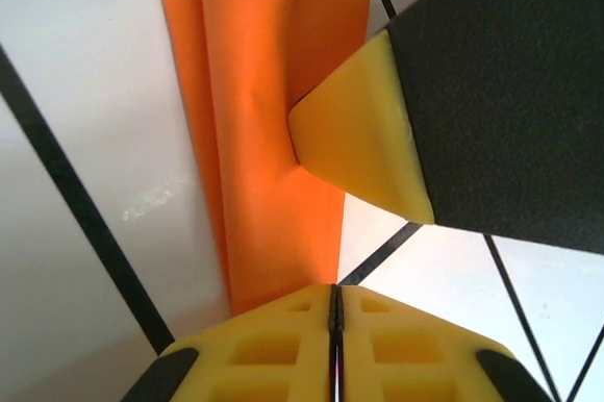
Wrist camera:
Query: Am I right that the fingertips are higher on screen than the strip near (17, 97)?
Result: No.
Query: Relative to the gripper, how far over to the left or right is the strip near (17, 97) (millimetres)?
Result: About 58 mm left.
